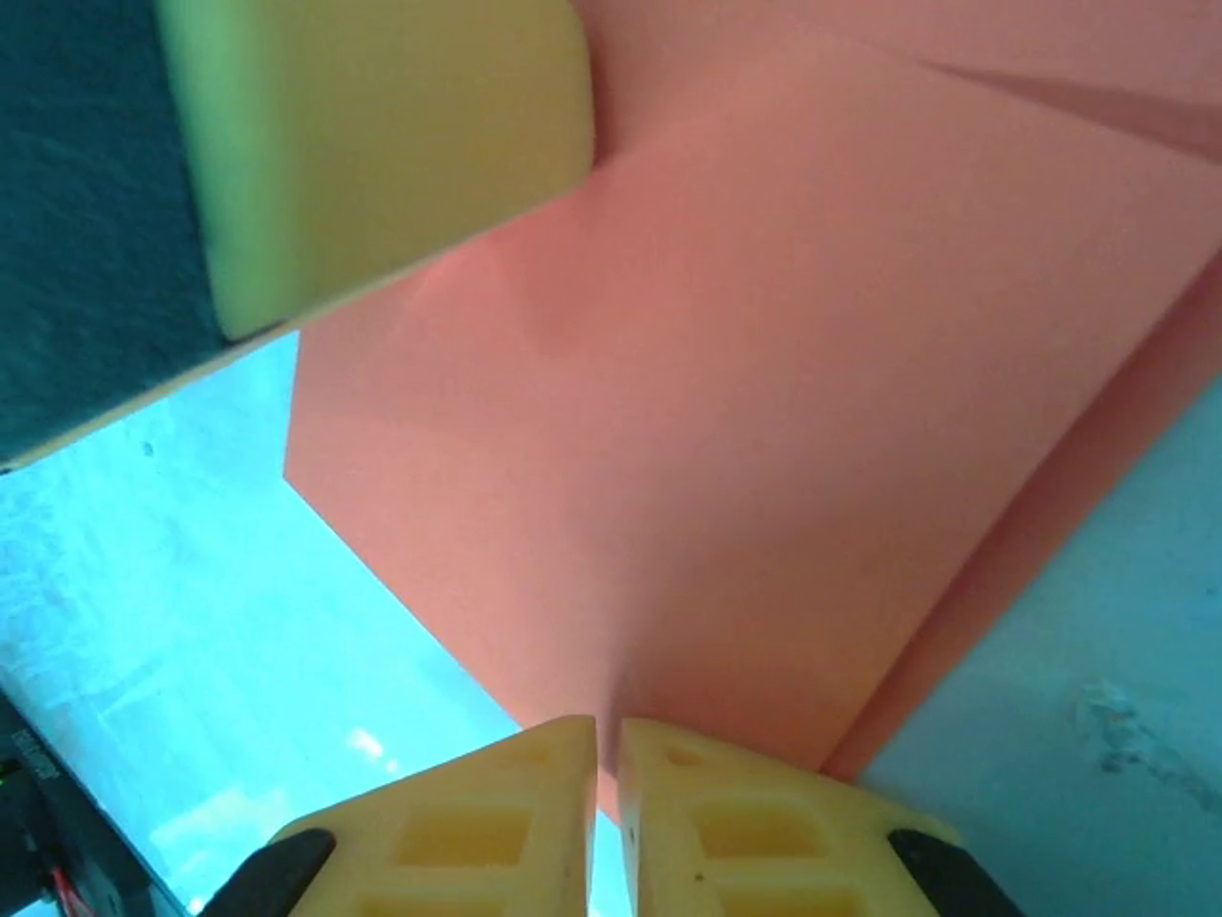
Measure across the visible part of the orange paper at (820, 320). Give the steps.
Actual size: about 5.5 cm
Opposite edges: (596, 119), (1062, 537)
Size in pixels = sqrt((1062 - 596)^2 + (537 - 119)^2) = 626 px
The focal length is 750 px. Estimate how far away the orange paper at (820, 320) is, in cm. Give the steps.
Distance from the camera = focal length * actual size / size in pixels = 750 * 5.5 / 626 = 6.6 cm
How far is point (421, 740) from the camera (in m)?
0.123
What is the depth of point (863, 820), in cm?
6.5
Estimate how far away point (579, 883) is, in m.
0.069
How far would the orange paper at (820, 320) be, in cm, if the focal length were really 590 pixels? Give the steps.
Distance from the camera = focal length * actual size / size in pixels = 590 * 5.5 / 626 = 5.2 cm
